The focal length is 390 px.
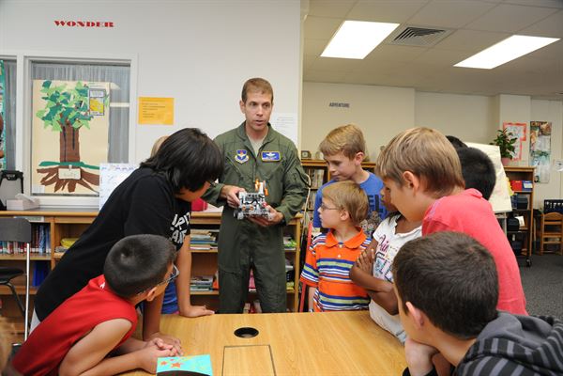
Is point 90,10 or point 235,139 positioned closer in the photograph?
point 235,139

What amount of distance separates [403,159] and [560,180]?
9.05m

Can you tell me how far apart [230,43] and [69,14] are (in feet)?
4.46

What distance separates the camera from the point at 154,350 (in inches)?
44.1

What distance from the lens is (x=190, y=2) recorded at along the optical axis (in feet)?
11.1

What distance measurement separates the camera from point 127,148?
3529 millimetres

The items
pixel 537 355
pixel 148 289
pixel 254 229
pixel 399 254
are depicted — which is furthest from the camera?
pixel 254 229

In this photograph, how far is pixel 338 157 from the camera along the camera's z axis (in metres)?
2.09

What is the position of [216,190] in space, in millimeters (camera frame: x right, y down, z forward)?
(-361, 13, 2168)

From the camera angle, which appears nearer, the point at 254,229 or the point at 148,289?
the point at 148,289

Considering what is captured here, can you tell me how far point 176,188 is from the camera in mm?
1372

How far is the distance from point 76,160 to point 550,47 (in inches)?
225

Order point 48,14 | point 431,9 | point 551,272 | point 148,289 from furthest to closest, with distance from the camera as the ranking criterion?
point 551,272
point 431,9
point 48,14
point 148,289

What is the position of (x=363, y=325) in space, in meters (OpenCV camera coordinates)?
(0.30, 0.50, 1.42)

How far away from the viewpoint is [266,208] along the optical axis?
6.74ft

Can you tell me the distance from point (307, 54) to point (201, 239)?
344cm

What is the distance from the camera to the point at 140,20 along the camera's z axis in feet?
11.0

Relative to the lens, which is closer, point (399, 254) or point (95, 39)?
point (399, 254)

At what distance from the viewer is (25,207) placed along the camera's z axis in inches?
124

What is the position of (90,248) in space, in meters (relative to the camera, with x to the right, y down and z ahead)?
(-0.65, 0.21, 1.33)

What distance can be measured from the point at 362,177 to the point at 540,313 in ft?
10.5

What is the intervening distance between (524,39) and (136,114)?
4.65 meters

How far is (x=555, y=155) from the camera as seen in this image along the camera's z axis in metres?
8.24
